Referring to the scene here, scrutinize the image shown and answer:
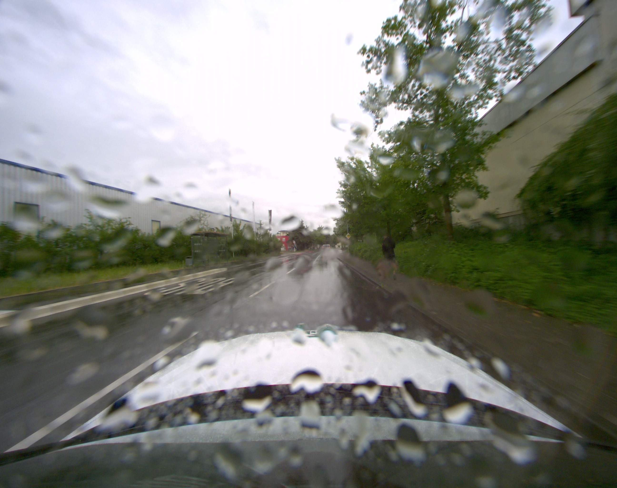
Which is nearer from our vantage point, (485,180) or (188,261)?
(485,180)

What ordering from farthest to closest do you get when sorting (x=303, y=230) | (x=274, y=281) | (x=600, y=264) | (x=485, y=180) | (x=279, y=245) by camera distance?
(x=303, y=230)
(x=279, y=245)
(x=485, y=180)
(x=274, y=281)
(x=600, y=264)

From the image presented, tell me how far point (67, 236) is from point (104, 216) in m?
2.37

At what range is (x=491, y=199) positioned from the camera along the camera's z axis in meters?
12.0

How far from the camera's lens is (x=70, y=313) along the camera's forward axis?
20.3 ft

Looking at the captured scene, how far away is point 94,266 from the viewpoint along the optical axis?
12418mm

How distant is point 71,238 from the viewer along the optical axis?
11148mm

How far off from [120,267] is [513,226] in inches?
777

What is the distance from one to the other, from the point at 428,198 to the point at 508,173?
4256 mm

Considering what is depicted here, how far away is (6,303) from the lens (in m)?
7.39

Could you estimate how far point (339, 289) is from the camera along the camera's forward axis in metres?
8.00

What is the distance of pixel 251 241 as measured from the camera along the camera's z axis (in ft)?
97.6

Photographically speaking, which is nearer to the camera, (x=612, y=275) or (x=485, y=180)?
(x=612, y=275)

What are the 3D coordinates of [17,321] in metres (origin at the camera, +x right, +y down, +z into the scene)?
(-6.60, 1.75, 5.17)

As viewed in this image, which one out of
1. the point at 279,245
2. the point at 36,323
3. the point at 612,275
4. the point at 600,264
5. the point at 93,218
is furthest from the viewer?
the point at 279,245

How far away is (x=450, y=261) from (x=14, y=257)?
647 inches

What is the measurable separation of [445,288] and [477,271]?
97cm

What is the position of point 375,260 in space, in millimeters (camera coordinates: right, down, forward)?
(4461, 1284, 16455)

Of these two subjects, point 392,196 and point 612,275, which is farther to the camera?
point 392,196

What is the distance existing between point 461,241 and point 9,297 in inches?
648

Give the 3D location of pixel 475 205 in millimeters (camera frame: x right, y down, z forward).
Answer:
(9515, -2129, 13475)

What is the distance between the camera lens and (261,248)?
1330 inches

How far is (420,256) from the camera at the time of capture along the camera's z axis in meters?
10.0
